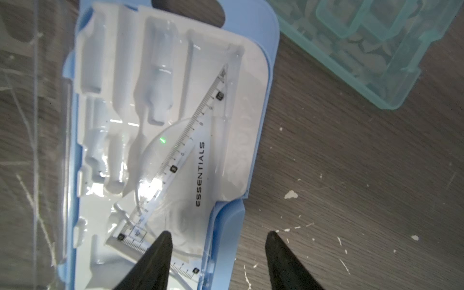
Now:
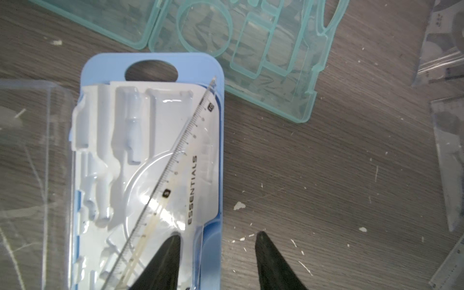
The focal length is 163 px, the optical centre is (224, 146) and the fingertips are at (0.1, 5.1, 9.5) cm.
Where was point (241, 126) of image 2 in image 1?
[313, 101]
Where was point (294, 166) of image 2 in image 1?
[362, 159]
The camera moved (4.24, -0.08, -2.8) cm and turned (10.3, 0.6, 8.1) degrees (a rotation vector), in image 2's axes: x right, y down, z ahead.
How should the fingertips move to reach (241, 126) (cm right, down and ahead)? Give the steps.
Same point in image 1: (313, 101)
Lens distortion: small
Without the rotation = (313, 101) rotated by (-10.3, -0.6, -8.1) degrees = (303, 120)
Parallax in x = 303 − 241 = 62 px
Pixels from centre = 303 − 224 = 79 px
Depth = (focal length × move right − pixels from centre × move ahead) / parallax = (163 × 4.24 − 79 × (-2.8)) / 62 = (691.12 − (-221.2)) / 62 = 912.32 / 62 = 14.7 cm
Right of the camera ≈ 1.5 cm
Down from the camera ≈ -1.6 cm
From the fingertips = (right, down, depth) − fingertips = (1.5, -1.6, 14.7) − (0.1, 5.1, 9.5) = (1.4, -6.7, 5.2) cm
Would closing now pinch that exact spot? no
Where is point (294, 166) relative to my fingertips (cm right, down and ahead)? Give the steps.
Same point in image 1: (362, 159)
Lens distortion: small
Without the rotation = (362, 159) rotated by (-10.3, -0.6, -8.1) degrees = (364, 169)
Parallax in x = 364 − 294 = 70 px
Pixels from centre = 364 − 224 = 140 px
Depth = (focal length × move right − pixels from centre × move ahead) / parallax = (163 × 4.24 − 140 × (-2.8)) / 70 = (691.12 − (-392)) / 70 = 1083.12 / 70 = 15.5 cm
Right of the camera = (x − centre x) × depth / focal length = (294 − 224) × 15.5 / 163 = 6.7 cm
Down from the camera = (y − centre y) × depth / focal length = (166 − 146) × 15.5 / 163 = 1.9 cm
From the fingertips = (right, down, depth) − fingertips = (6.7, 1.9, 15.5) − (0.1, 5.1, 9.5) = (6.6, -3.2, 6.0) cm
Would closing now pinch that exact spot? no
